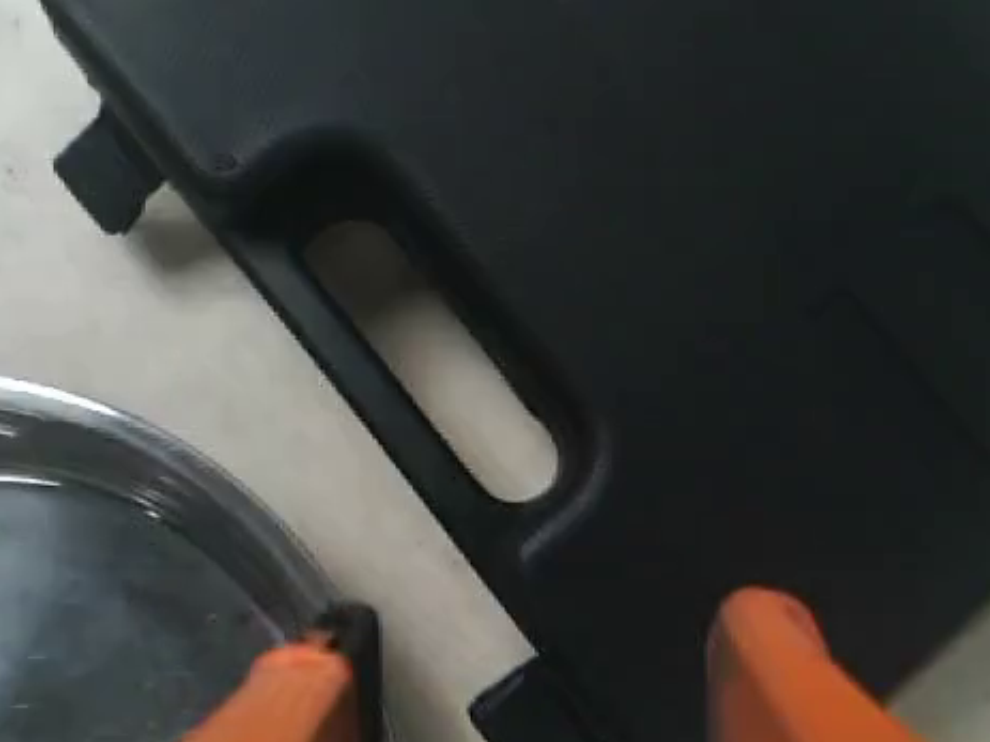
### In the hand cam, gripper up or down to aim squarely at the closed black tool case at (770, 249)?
up

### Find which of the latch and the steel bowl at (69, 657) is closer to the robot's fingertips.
latch

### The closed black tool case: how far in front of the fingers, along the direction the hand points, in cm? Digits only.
15.3

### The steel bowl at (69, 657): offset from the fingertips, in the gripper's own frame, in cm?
left 12.7, down 9.2, forward 14.1

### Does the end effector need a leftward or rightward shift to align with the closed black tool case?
right

